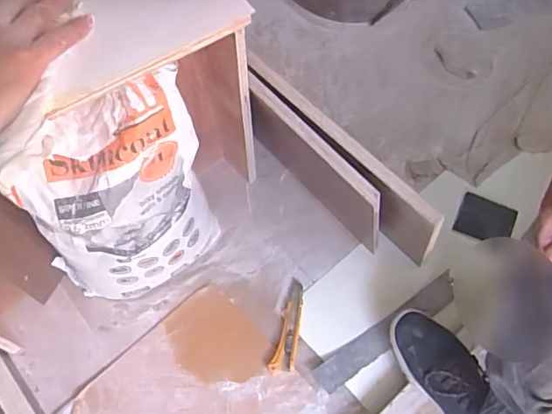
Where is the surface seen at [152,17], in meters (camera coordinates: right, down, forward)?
(-0.108, -0.166, 0.442)

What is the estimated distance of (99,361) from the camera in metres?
0.825

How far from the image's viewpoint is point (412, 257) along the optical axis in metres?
0.879

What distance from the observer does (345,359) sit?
79.5 cm

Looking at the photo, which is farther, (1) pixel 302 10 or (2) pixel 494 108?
(1) pixel 302 10

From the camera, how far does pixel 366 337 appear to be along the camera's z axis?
0.813 metres

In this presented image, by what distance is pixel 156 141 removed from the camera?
624 millimetres

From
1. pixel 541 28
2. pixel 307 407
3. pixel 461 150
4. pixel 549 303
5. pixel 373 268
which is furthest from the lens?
pixel 541 28

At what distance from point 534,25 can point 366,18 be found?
0.364 m

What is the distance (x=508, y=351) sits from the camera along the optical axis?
63.9cm

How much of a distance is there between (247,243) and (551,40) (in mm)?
786

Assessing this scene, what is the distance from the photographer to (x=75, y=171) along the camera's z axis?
0.628 meters

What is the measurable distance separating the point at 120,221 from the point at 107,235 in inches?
0.96

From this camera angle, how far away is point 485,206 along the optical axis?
35.52 inches

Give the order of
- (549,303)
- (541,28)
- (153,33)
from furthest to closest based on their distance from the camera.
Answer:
(541,28), (549,303), (153,33)

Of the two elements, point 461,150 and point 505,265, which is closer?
point 505,265

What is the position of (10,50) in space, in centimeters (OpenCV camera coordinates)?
(-19.4, -11.4, 36.9)

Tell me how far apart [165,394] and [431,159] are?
63.2 cm

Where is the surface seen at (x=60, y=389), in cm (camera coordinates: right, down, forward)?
(-34.1, 29.0, 80.2)

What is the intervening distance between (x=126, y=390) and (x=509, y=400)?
55.3 centimetres

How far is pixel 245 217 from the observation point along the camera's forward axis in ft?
3.042

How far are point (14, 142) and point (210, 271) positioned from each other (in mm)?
550

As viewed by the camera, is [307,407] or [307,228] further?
[307,228]
